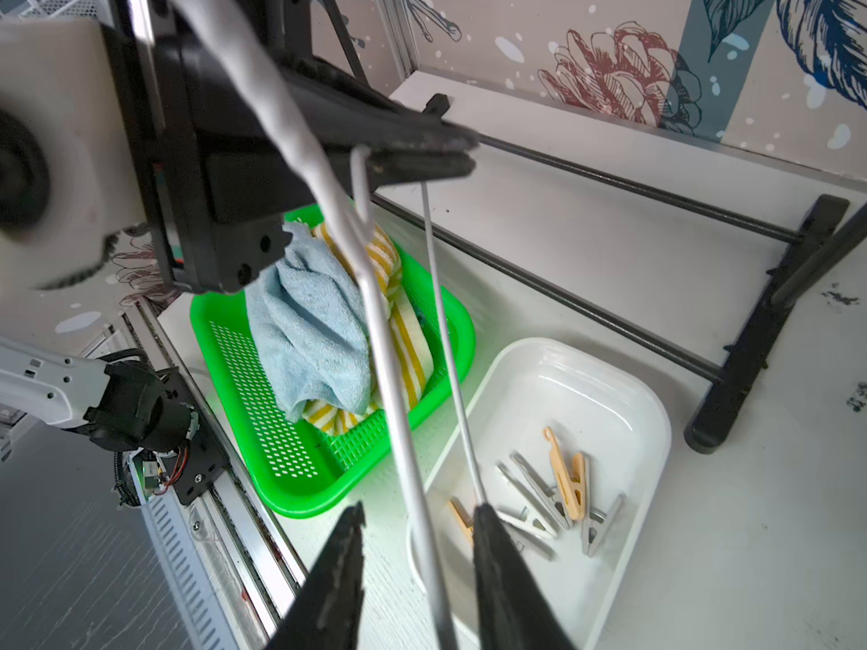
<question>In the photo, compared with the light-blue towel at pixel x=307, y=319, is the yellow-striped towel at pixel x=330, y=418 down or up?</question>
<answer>down</answer>
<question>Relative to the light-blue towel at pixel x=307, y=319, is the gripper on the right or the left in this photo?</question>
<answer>right</answer>
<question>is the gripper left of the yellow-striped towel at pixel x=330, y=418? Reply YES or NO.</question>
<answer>NO</answer>
